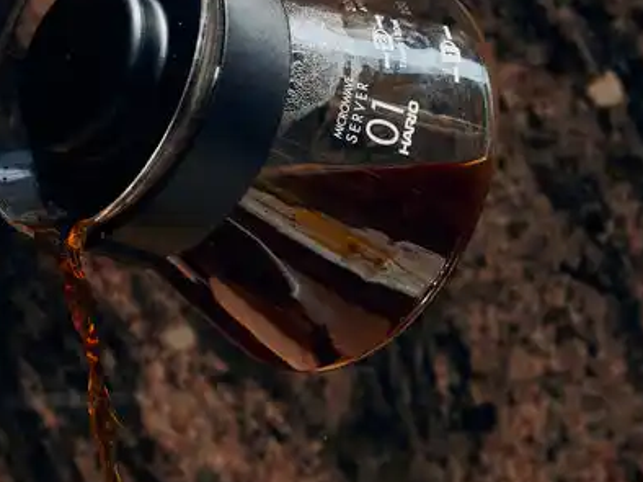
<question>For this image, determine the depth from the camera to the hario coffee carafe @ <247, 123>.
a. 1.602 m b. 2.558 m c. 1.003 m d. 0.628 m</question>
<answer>d. 0.628 m</answer>
